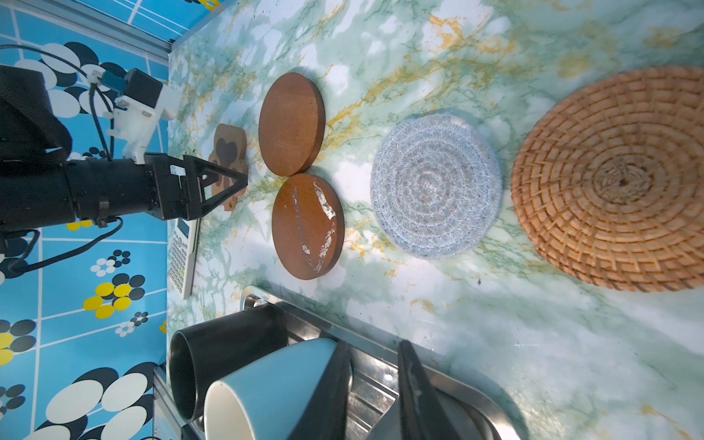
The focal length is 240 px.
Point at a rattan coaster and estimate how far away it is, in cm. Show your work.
Location: (607, 188)
Edges: (608, 78), (608, 286)
Size in pixels = 286 − 78 = 208 px
Real size ≈ 10.6 cm
Depth = focal length × real size ÷ size in pixels = 240 × 10.6 ÷ 208 = 12.2 cm
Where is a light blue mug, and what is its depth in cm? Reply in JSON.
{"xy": [257, 399], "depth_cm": 16.6}
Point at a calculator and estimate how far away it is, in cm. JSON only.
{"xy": [184, 240], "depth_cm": 45.7}
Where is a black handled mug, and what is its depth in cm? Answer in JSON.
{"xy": [213, 347], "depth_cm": 24.4}
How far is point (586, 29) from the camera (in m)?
0.140
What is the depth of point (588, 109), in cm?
13.6
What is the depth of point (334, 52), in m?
0.251
